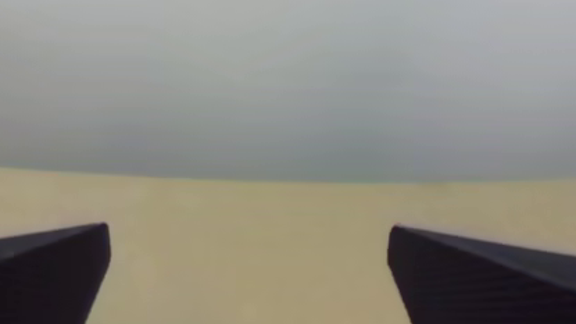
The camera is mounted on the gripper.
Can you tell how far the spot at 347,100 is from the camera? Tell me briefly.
Depth: 701 mm.
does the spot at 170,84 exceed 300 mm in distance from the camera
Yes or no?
Yes
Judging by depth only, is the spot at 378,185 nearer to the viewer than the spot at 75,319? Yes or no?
No
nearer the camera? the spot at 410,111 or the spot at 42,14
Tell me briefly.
Going with the spot at 42,14.
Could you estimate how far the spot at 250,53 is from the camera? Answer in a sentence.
Its depth is about 652 mm.
